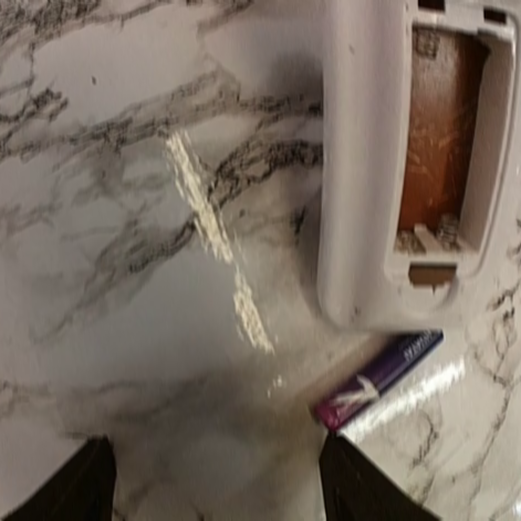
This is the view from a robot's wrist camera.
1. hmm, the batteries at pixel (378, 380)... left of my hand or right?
Right
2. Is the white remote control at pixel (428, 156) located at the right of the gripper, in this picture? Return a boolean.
True
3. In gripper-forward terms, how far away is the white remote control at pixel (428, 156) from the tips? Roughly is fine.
9 mm
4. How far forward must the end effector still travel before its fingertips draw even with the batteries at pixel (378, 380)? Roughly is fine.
11 mm
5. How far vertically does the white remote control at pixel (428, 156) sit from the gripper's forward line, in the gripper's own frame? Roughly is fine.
79 mm up
